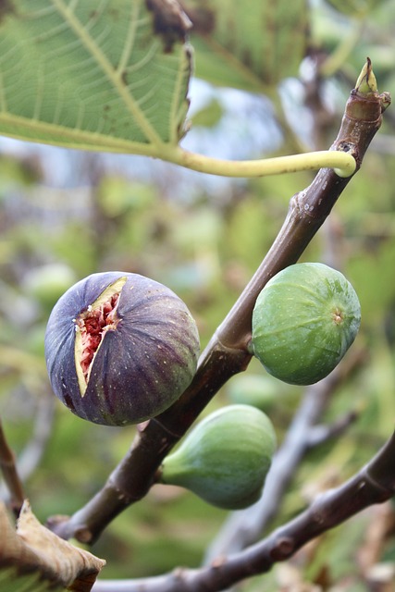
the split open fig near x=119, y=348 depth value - 31.3 centimetres
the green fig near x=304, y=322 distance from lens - 32.1 centimetres
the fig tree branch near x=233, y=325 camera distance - 33.2 centimetres
